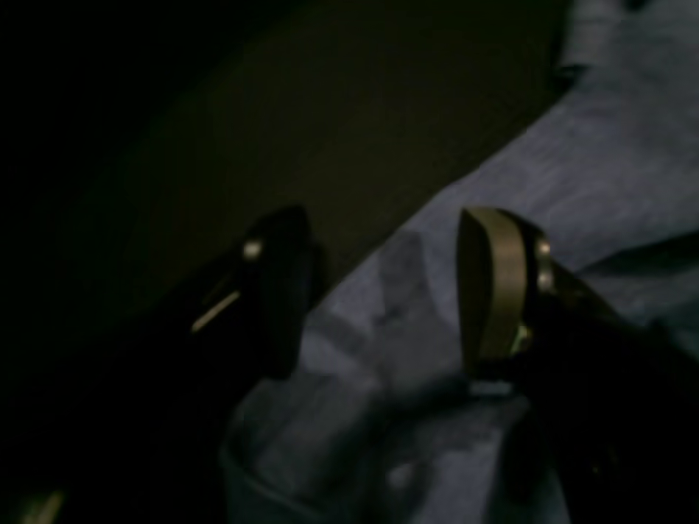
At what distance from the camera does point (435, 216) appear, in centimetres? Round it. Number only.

17

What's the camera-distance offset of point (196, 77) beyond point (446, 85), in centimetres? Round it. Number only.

4

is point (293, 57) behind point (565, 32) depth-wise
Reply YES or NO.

YES

